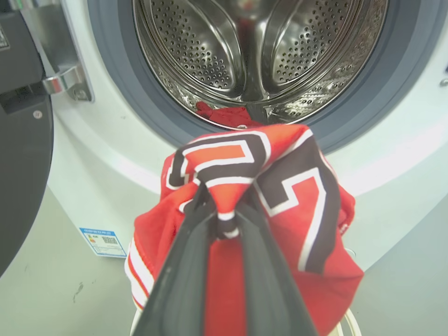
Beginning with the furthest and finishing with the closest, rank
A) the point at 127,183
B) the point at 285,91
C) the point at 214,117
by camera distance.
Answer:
the point at 285,91 > the point at 214,117 > the point at 127,183

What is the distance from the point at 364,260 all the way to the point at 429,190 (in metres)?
0.223

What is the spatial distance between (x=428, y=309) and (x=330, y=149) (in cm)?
49.7

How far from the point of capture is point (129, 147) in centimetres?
32.2

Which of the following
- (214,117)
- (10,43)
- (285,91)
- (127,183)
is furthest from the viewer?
(285,91)

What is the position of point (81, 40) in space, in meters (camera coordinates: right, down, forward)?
(-0.148, -0.132, 0.232)

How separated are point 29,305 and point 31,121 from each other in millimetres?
468

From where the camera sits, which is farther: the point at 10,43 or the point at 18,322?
the point at 18,322

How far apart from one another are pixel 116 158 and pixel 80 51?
142 mm

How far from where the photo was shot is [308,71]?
0.615m

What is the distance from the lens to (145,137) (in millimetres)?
310

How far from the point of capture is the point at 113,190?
1.174ft

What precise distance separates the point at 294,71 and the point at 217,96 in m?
0.226

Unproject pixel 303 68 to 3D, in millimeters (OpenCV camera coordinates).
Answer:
(217, -274, 614)

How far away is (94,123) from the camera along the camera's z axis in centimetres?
30.0

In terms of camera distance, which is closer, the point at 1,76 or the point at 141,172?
the point at 1,76

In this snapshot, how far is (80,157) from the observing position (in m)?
0.316

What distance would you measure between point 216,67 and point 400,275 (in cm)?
70.5

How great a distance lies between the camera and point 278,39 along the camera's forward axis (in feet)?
1.850

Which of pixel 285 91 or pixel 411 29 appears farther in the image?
pixel 285 91

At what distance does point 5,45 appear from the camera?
0.590 feet

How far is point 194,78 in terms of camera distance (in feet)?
2.123

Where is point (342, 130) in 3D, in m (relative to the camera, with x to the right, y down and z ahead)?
(0.148, -0.047, 0.282)
